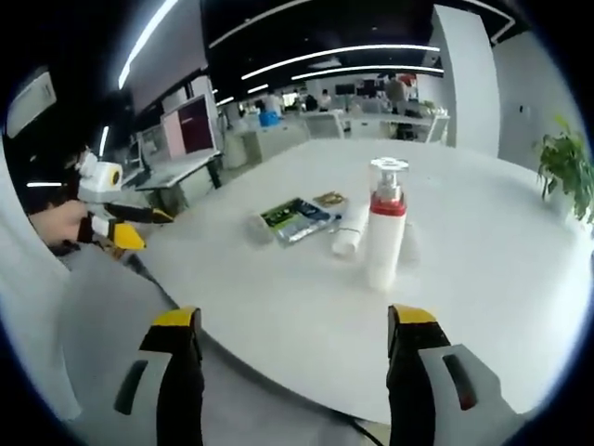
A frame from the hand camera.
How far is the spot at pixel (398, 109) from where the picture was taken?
2.610 m
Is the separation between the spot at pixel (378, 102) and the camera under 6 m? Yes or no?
yes
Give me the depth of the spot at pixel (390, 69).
3.302 m
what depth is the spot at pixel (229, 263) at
0.346 m
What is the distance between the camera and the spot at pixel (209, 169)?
0.841 m
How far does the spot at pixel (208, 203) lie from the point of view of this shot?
0.617 m
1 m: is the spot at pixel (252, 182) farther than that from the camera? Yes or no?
no
